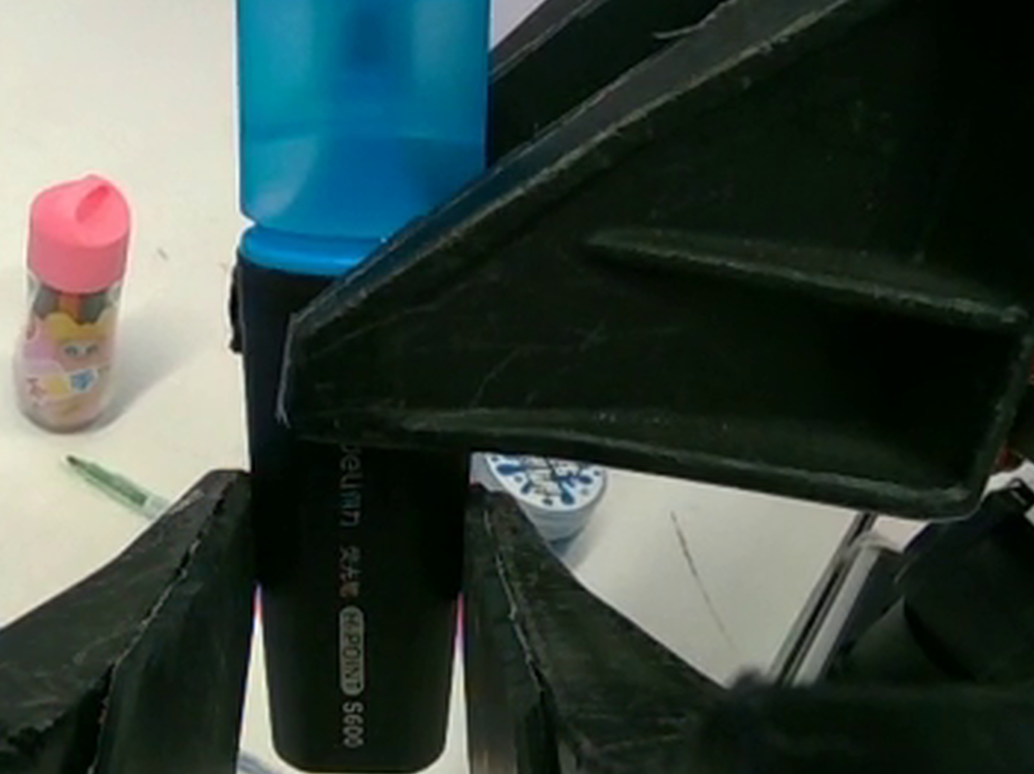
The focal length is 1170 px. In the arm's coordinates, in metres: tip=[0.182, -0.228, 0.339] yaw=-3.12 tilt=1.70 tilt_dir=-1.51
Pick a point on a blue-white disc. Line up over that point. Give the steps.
Blue-white disc: at (550, 497)
Going straight down, the gripper lands at: (357, 509)
Error right in the picture ≈ 0.143 m
Error up in the picture ≈ 0.251 m
Picture right, in the arm's axes = (cos(yaw), sin(yaw)) = (cos(-3.12), sin(-3.12)) = (-1.000, -0.022)
Picture up, in the arm's axes = (-sin(yaw), cos(yaw)) = (0.022, -1.000)
Move = error right · picture right + error up · picture up = 0.143 · (-1.000, -0.022) + 0.251 · (0.022, -1.000) = (-0.137, -0.254) m
Goal = tip + move = (0.182, -0.228) + (-0.137, -0.254) = (0.045, -0.482) m
Distance to move = √((-0.137)² + (-0.254)²) = 0.289 m
Lined up to begin with (within 0.02 m)? 0.289 ≥ 0.02, so no
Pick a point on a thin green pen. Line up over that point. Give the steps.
Thin green pen: at (116, 485)
Going straight down, the gripper lands at: (357, 509)
Error right in the picture ≈ -0.046 m
Error up in the picture ≈ 0.267 m
Picture right, in the arm's axes = (cos(yaw), sin(yaw)) = (cos(-3.12), sin(-3.12)) = (-1.000, -0.022)
Picture up, in the arm's axes = (-sin(yaw), cos(yaw)) = (0.022, -1.000)
Move = error right · picture right + error up · picture up = -0.046 · (-1.000, -0.022) + 0.267 · (0.022, -1.000) = (0.052, -0.266) m
Goal = tip + move = (0.182, -0.228) + (0.052, -0.266) = (0.234, -0.494) m
Distance to move = √(0.052² + (-0.266)²) = 0.271 m
Lined up to begin with (within 0.02 m)? 0.271 ≥ 0.02, so no
